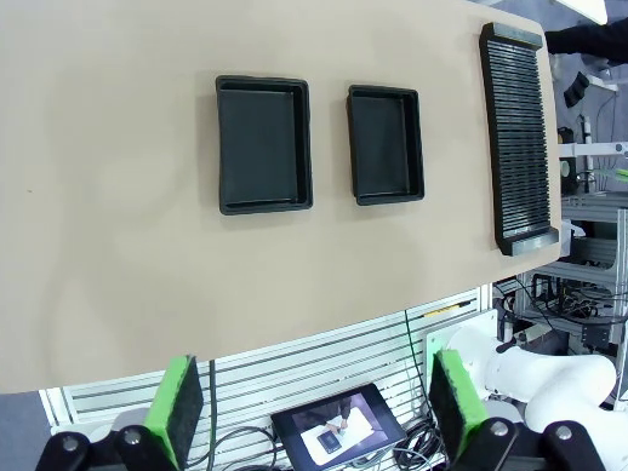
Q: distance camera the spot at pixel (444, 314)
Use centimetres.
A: Its depth is about 100.2 centimetres.
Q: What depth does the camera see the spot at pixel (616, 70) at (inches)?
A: It's 107.5 inches away.
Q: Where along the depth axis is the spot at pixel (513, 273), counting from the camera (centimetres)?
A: Roughly 90.6 centimetres.
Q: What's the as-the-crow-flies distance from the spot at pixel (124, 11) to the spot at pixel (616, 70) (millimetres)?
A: Around 3620 millimetres.
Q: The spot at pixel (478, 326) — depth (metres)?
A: It's about 1.047 metres away.
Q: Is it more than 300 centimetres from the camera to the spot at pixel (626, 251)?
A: no
